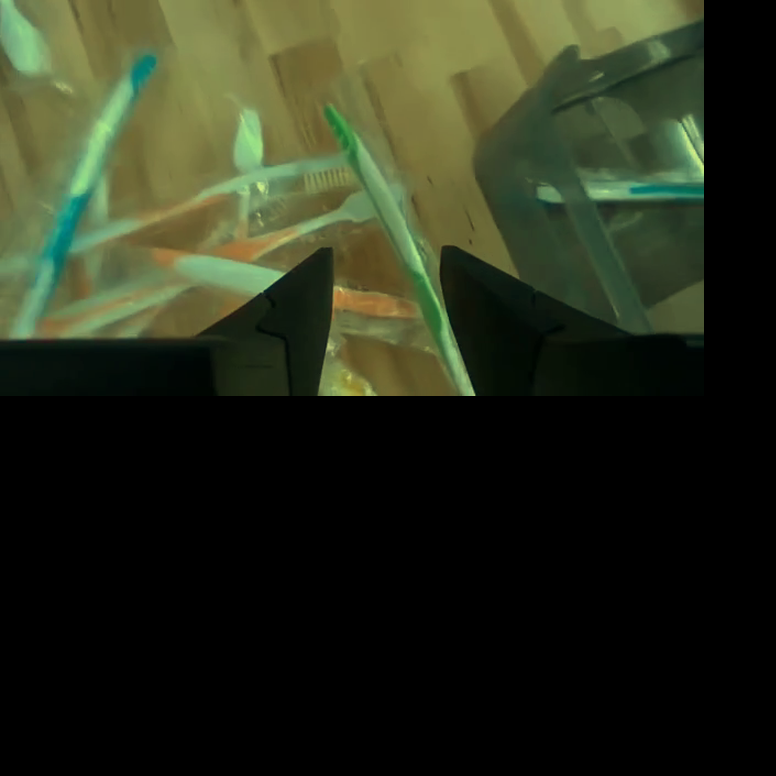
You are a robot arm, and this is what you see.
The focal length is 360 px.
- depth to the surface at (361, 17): 203 millimetres
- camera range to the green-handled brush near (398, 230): 158 millimetres
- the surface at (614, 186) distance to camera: 174 millimetres
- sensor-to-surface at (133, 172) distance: 178 millimetres
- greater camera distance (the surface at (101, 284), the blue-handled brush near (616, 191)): the blue-handled brush near (616, 191)
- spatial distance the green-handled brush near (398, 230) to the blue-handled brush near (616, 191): 112 millimetres
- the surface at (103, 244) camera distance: 151 millimetres
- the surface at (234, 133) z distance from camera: 186 millimetres
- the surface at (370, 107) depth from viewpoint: 196 millimetres
